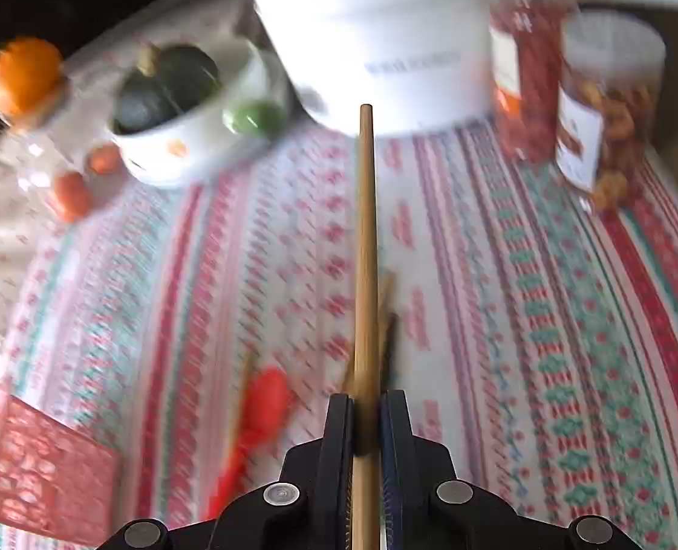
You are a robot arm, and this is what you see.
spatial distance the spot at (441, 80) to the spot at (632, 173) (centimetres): 14.8
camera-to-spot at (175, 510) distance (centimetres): 22.4
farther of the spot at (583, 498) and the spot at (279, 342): spot at (279, 342)
